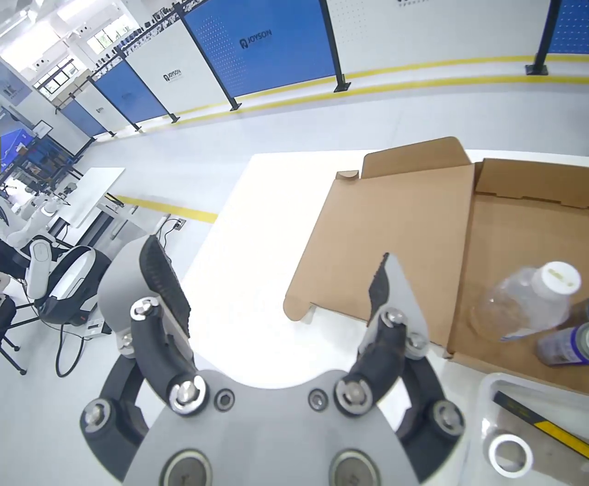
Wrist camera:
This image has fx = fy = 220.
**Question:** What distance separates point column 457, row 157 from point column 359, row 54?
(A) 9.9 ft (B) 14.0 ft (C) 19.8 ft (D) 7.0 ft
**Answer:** D

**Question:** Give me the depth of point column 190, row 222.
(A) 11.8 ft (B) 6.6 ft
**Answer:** B

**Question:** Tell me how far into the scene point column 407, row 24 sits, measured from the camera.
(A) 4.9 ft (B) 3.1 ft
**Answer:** A

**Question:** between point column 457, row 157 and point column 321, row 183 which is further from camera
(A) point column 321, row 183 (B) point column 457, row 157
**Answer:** A

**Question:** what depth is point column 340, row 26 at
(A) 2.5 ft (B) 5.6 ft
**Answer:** B

